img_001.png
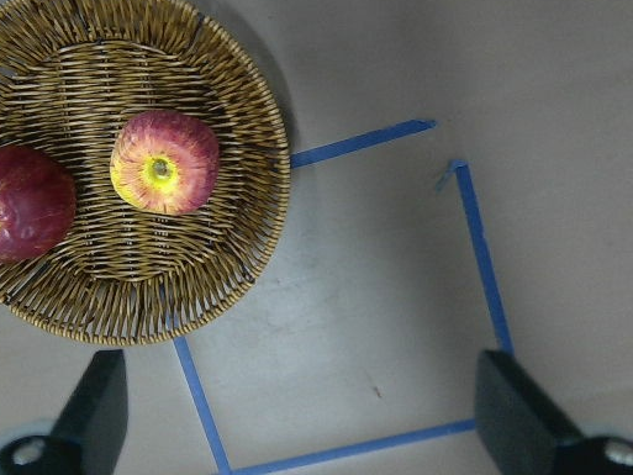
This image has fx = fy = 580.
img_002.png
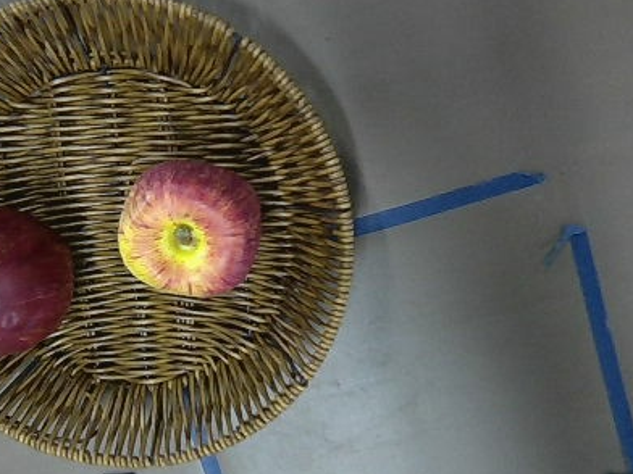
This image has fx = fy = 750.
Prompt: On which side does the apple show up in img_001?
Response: left

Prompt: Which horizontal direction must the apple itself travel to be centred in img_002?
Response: right

